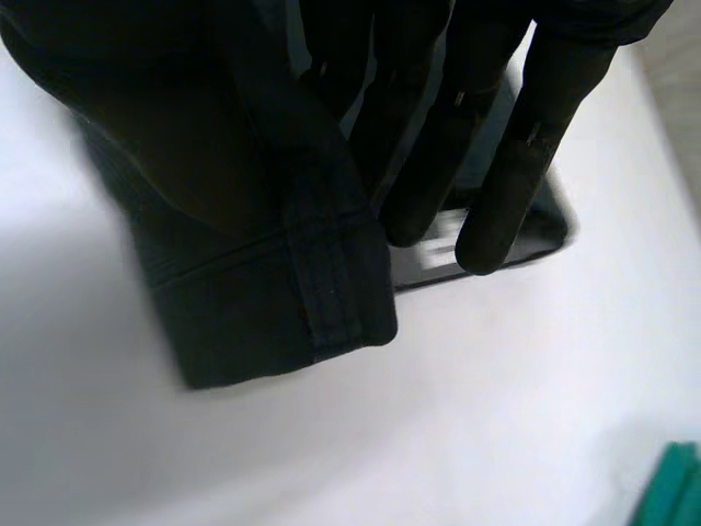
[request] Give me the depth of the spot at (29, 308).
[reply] It's 7.6 in away.
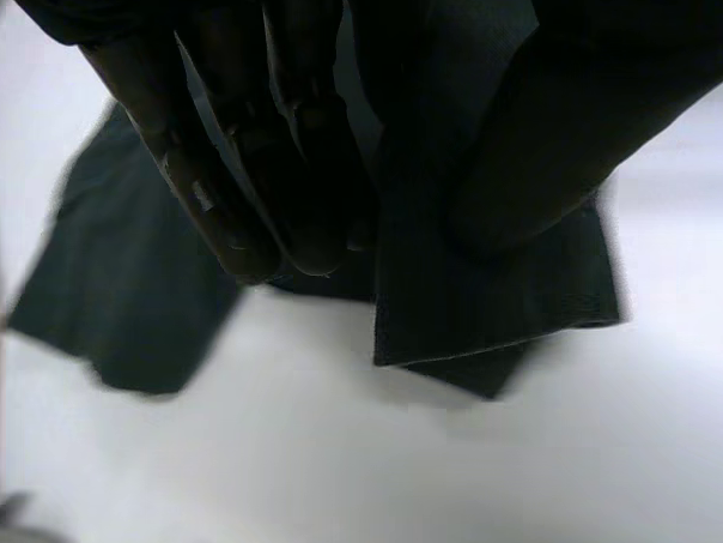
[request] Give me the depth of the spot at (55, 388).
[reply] It's 12.8 in away.
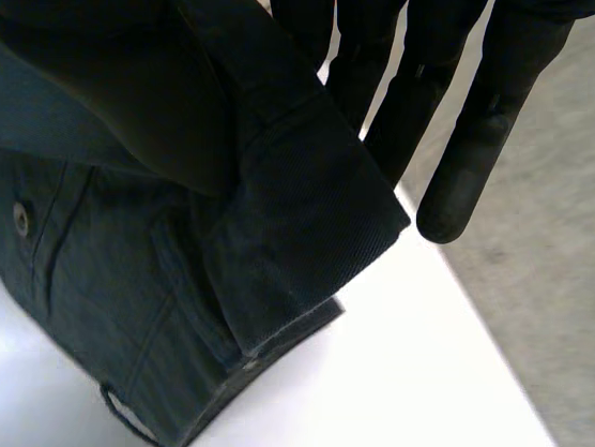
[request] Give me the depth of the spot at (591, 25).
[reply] It's 20.8 in away.
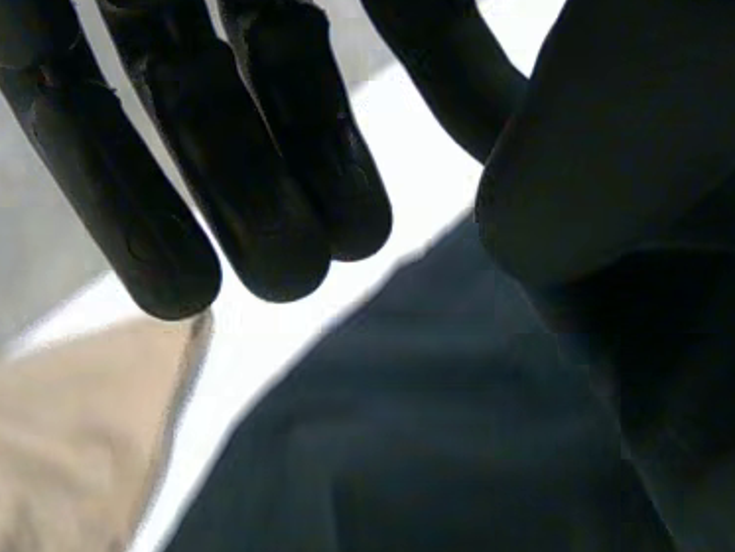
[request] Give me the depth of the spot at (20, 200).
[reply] It's 25.4 in away.
